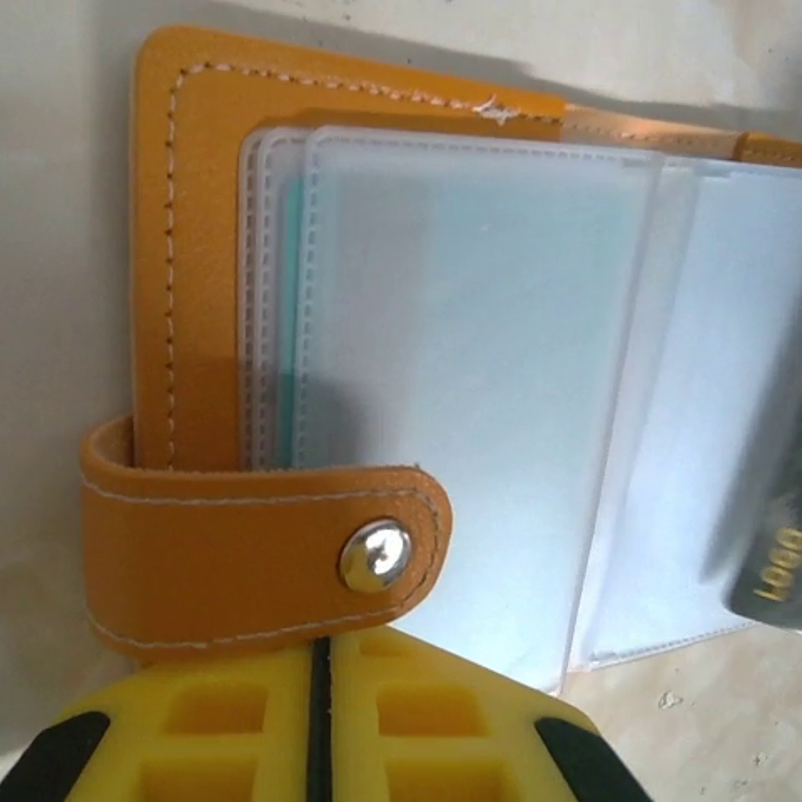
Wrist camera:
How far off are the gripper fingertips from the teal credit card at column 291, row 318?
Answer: 0.048m.
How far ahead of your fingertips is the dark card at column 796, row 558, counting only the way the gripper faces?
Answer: 0.043m.
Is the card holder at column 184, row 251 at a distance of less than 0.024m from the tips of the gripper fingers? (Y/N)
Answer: N.
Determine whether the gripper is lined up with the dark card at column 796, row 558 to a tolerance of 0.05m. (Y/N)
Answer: N.
